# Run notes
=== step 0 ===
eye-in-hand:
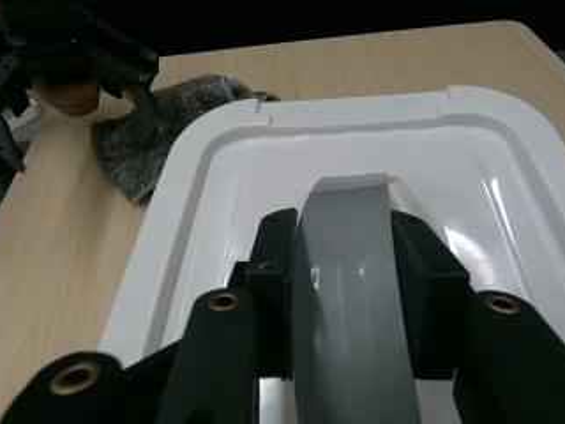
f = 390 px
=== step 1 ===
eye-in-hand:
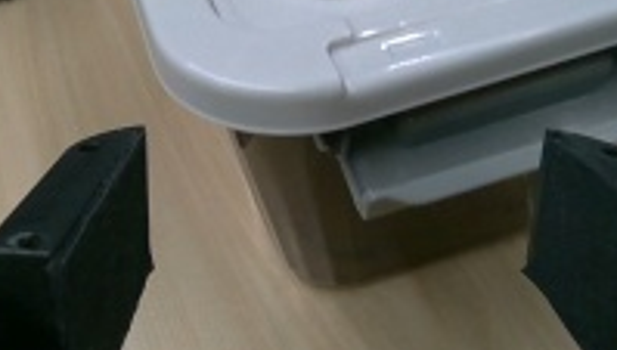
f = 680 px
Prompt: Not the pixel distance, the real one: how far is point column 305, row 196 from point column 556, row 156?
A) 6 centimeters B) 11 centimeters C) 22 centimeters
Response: B

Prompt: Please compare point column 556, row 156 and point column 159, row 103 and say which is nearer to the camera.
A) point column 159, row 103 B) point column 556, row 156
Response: B

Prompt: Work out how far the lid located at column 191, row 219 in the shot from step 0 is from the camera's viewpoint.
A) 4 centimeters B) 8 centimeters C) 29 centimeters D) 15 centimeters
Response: D

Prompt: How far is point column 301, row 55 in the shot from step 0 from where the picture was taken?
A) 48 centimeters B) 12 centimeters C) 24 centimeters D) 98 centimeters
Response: A

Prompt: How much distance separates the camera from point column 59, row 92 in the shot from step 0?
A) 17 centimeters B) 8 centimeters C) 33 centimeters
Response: C

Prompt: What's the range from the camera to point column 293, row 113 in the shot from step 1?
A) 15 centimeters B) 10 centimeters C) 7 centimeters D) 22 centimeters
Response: A

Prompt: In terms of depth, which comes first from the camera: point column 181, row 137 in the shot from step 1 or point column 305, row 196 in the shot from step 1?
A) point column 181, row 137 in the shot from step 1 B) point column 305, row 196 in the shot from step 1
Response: B

